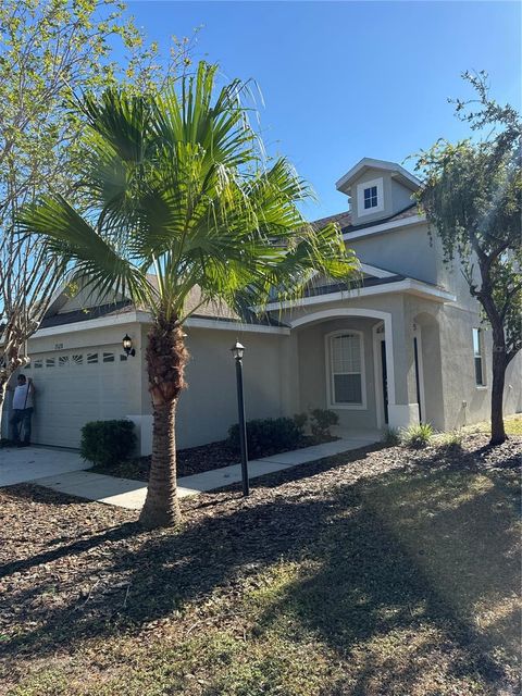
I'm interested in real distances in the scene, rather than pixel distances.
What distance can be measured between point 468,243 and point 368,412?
17.9ft

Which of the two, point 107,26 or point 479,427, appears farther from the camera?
point 479,427

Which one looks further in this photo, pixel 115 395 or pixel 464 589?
pixel 115 395

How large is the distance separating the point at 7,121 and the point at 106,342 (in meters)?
5.71

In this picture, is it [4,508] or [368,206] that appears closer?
[4,508]

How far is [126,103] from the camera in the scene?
17.6 ft

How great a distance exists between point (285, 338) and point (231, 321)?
2.23 metres

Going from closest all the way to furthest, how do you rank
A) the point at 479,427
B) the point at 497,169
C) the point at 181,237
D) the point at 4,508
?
the point at 181,237 → the point at 4,508 → the point at 497,169 → the point at 479,427

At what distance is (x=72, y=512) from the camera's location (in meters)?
7.14

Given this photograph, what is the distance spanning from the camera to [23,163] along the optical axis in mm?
7355

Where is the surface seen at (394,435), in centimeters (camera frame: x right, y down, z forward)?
(300, 197, 1153)

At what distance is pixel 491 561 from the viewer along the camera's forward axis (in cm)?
492

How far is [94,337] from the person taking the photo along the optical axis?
12.2 metres

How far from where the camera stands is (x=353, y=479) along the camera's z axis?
8.28 m

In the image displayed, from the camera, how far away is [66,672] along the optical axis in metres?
3.37

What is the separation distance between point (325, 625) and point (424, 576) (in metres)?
1.28

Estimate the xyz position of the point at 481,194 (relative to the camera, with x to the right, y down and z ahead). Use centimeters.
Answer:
(410, -286, 952)

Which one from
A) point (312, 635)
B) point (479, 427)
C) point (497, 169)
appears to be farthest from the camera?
point (479, 427)

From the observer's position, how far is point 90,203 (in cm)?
598

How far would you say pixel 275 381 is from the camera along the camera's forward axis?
14102 millimetres

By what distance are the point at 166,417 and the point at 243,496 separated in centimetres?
213

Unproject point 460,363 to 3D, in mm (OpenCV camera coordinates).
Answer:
(5629, 445, 14438)

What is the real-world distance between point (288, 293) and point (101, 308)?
7.27 m
